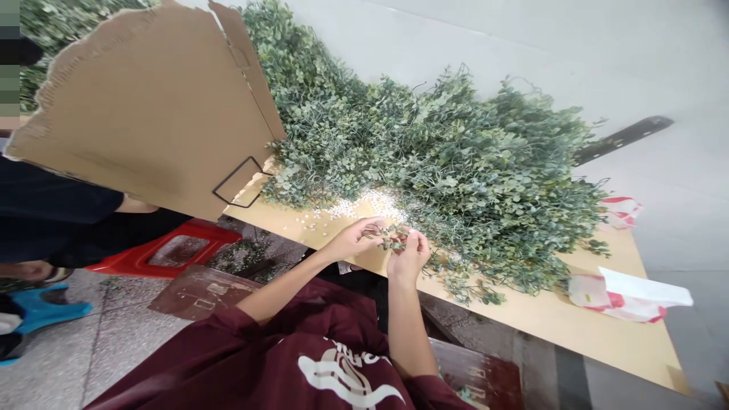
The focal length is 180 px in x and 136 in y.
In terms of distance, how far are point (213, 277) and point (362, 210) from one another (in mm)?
564

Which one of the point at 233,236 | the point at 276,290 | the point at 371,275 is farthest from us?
the point at 233,236

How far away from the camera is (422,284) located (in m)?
0.42

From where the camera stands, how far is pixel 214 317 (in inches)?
11.75

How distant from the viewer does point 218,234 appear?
1013 millimetres

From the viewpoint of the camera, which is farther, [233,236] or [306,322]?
[233,236]

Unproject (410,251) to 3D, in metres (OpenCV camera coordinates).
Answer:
(0.102, 0.116, 0.338)

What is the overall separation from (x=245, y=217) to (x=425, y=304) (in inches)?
48.30

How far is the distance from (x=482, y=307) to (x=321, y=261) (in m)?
0.40

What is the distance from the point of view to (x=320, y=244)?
434 millimetres

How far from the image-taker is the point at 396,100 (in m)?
0.49

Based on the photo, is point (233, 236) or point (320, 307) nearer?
point (320, 307)

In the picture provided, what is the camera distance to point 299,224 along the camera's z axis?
456 millimetres

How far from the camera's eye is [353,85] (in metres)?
0.51

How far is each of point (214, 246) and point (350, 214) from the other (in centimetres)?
94.3

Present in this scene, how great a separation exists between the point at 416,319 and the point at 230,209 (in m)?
0.53

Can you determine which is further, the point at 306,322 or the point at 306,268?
the point at 306,322

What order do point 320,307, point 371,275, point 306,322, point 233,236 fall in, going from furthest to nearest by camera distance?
point 233,236 > point 371,275 > point 320,307 > point 306,322

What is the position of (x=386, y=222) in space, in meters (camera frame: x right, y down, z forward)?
(0.083, 0.062, 0.492)

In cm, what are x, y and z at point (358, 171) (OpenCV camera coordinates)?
(0.7, -13.1, 51.9)

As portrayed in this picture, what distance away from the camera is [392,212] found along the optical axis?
0.50 meters

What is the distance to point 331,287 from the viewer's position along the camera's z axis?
0.51m

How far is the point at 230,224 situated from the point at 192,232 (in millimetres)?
343
